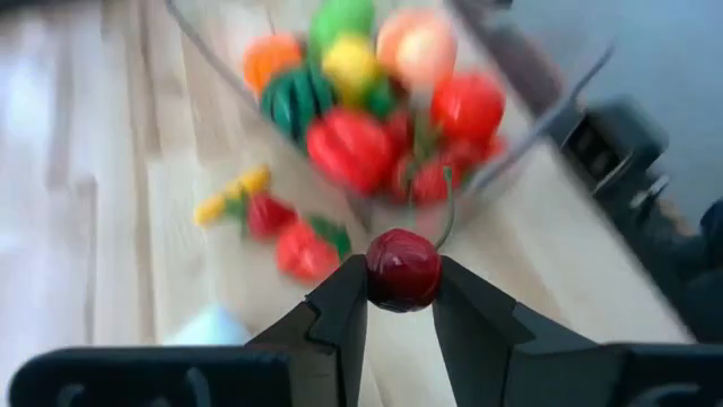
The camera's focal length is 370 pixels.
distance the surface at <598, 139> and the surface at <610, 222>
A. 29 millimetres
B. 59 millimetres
B. 59 millimetres
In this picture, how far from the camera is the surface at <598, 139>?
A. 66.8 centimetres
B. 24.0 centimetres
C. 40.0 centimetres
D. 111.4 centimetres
B. 24.0 centimetres
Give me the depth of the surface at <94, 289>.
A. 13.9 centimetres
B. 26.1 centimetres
B. 26.1 centimetres
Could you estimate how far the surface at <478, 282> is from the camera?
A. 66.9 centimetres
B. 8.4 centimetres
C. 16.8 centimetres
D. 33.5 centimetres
B. 8.4 centimetres
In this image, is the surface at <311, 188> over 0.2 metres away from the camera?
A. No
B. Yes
B. Yes
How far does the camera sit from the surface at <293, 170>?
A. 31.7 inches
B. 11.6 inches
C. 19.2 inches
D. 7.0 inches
B. 11.6 inches
